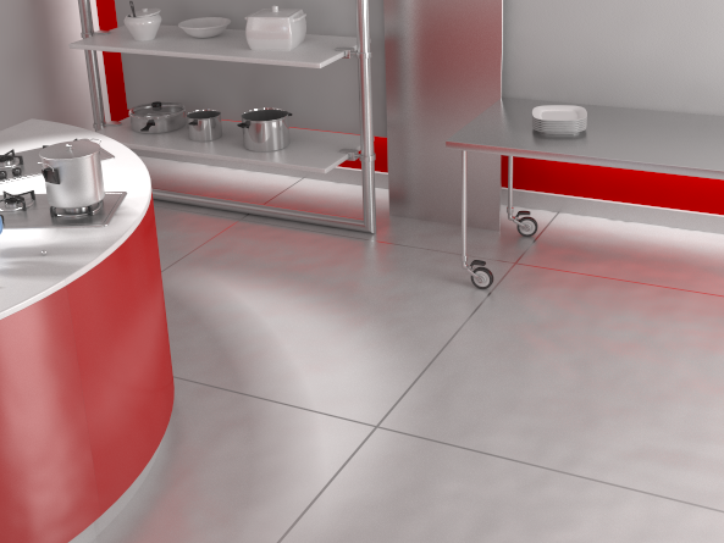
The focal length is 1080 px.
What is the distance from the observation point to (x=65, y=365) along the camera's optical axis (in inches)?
118

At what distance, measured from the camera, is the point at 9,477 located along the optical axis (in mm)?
2909

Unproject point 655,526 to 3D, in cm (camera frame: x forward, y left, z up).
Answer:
(330, -87, -76)

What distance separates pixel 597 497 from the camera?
11.3 ft

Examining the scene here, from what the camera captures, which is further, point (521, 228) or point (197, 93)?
point (197, 93)

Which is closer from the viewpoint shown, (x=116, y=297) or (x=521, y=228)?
(x=116, y=297)

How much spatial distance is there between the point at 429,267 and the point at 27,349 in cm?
250

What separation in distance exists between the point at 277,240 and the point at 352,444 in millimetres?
1850

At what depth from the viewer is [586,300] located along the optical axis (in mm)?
4675

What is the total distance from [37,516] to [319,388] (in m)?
1.32

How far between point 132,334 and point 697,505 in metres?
1.80

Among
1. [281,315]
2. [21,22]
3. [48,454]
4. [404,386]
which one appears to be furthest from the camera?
[21,22]

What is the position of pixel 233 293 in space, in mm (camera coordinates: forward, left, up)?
(4852, 577, -98)

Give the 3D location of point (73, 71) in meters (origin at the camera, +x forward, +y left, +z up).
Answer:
(6.33, 1.72, 1.19)

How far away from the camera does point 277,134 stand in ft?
17.5

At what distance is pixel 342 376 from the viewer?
13.6 ft

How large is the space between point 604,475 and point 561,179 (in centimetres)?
231

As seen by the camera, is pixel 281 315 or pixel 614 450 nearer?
pixel 614 450

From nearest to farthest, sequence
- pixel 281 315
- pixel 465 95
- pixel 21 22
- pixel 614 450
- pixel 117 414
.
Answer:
pixel 117 414 < pixel 614 450 < pixel 281 315 < pixel 465 95 < pixel 21 22

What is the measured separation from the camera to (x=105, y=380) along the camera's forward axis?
3.18 metres

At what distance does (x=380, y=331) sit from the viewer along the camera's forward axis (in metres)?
4.48

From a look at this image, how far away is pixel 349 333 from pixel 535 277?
37.8 inches

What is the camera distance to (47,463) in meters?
3.01
